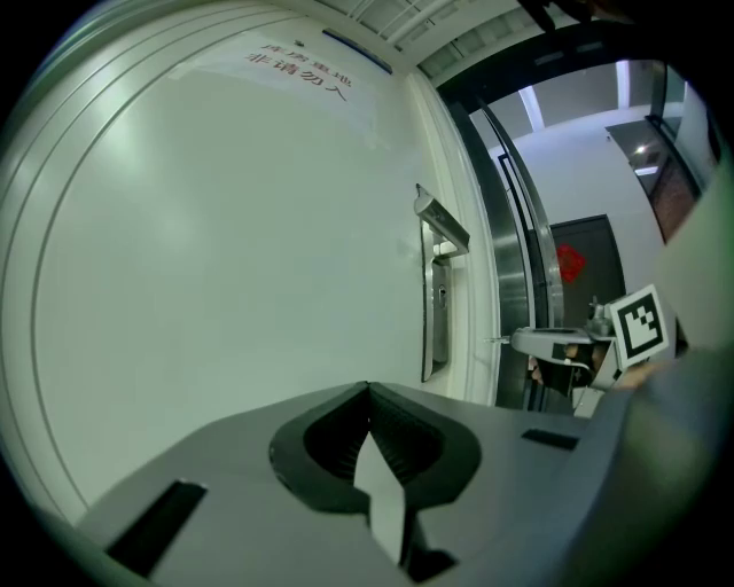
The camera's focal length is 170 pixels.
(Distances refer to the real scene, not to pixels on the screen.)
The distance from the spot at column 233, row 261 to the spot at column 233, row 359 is 7.1 centimeters.
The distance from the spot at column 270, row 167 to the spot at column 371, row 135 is 18.6 centimeters.
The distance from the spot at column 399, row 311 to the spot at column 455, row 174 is 36.8 centimeters.
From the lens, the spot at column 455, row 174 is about 32.7 centimeters away.
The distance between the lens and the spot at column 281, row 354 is 12.5 centimeters.
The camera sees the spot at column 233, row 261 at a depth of 10.9 centimeters.
